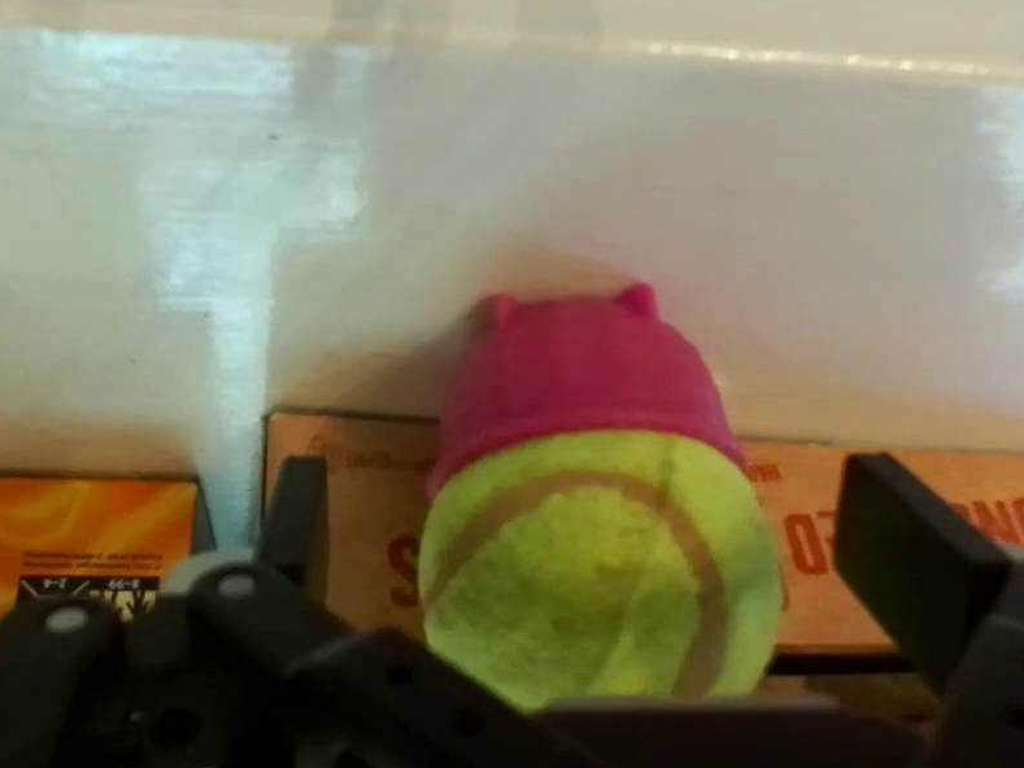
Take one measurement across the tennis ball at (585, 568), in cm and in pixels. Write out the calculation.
Actual span ≈ 6.0 cm
Edges: (419, 579), (778, 556)
Apparent span = √((778 − 419)² + (579 − 556)²) = 360 px
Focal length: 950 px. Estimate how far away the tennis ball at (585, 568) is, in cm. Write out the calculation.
Depth = focal length × actual span / apparent span = 950 × 6.0 / 360 = 15.8 cm
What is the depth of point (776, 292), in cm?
18.5
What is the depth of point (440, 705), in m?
0.088
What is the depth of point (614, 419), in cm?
15.5
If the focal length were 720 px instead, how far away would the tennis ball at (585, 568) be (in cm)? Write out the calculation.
Depth = focal length × actual span / apparent span = 720 × 6.0 / 360 = 12.0 cm
